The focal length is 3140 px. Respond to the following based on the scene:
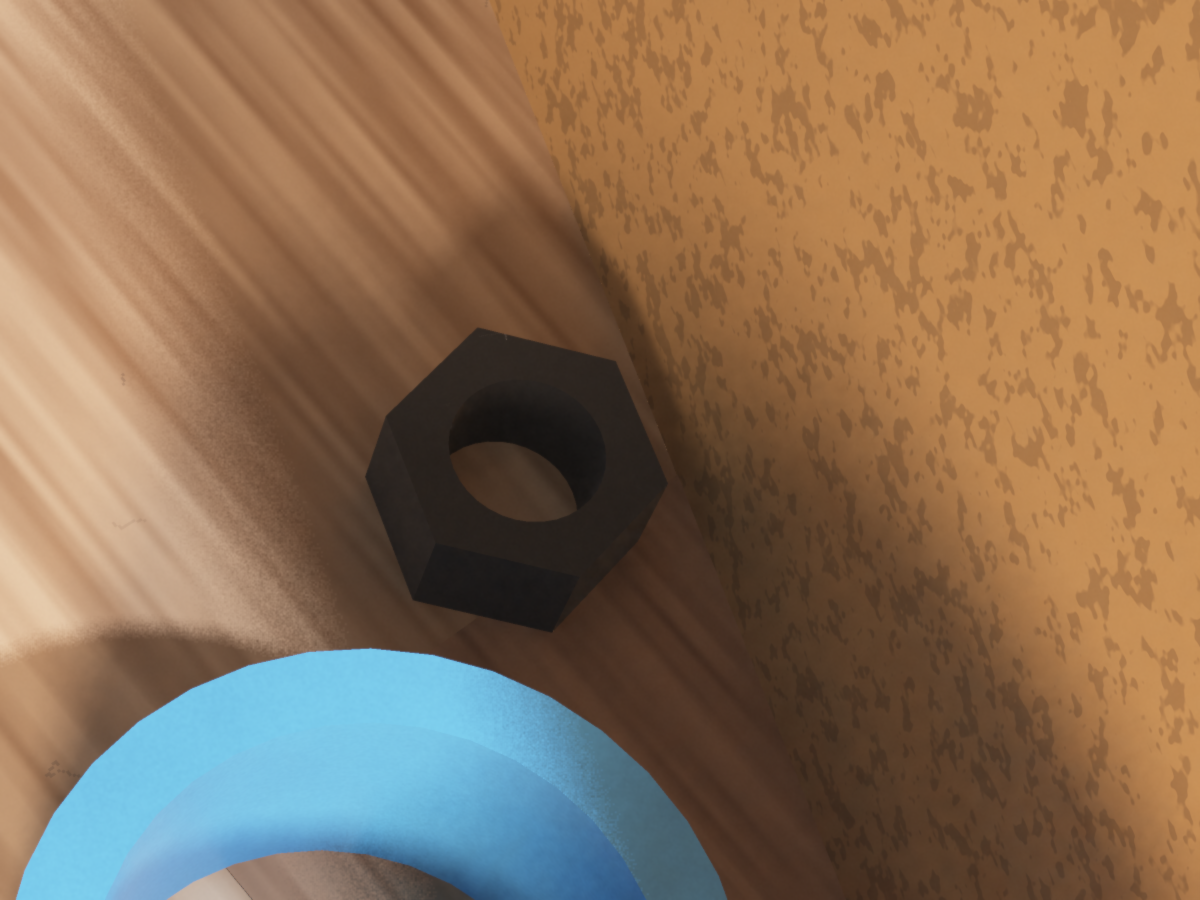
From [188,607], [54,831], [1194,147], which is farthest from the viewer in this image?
[188,607]

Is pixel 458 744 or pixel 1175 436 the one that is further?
pixel 458 744

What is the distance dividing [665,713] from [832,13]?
120 millimetres

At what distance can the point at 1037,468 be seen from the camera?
15.47 inches

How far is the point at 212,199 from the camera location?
0.511m

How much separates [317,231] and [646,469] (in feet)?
0.239

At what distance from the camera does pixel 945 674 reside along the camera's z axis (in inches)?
16.90

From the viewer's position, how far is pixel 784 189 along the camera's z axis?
44.6 cm

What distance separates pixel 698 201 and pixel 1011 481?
94 mm

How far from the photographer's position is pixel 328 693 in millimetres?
422

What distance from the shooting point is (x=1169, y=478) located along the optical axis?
1.193 ft

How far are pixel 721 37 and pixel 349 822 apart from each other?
0.412 ft

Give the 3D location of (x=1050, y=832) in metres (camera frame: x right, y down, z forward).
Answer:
(0.059, 0.050, 0.410)

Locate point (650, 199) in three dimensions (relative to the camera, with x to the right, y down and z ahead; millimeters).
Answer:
(8, -39, 493)

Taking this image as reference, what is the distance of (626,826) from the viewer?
0.422 meters

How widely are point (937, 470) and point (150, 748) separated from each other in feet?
0.362

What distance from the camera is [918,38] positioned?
0.399m

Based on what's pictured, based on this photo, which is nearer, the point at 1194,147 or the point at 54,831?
the point at 1194,147

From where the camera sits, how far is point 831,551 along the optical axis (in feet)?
1.497

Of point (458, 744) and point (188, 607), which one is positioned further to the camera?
point (188, 607)

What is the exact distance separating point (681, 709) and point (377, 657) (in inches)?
2.96

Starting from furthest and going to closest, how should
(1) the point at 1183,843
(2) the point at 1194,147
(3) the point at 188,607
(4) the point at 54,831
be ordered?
(3) the point at 188,607 → (4) the point at 54,831 → (1) the point at 1183,843 → (2) the point at 1194,147

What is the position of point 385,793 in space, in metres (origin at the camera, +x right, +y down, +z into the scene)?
(-0.030, 0.048, 0.443)
